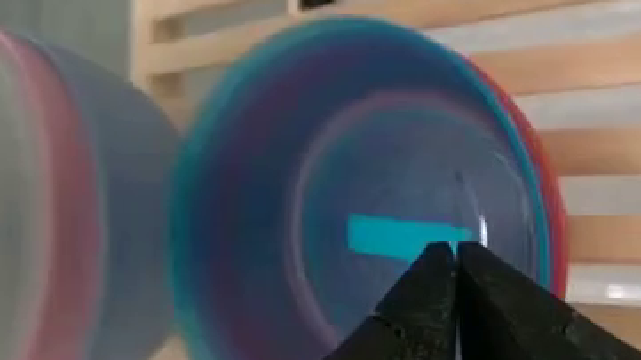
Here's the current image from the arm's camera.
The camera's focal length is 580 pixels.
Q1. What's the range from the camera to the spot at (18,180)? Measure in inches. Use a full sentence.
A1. The camera sees the spot at (18,180) at a depth of 6.2 inches.

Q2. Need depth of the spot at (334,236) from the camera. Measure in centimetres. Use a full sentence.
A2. The estimated depth of the spot at (334,236) from the camera is 17.7 centimetres.

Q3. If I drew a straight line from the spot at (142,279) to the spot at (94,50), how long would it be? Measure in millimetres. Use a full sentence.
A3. The distance from the spot at (142,279) to the spot at (94,50) is 2062 millimetres.

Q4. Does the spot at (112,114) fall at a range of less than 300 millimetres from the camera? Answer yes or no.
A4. Yes.

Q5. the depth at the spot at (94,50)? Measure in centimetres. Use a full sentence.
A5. The spot at (94,50) is at a depth of 206.8 centimetres.

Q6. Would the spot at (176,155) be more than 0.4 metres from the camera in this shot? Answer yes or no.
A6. No.

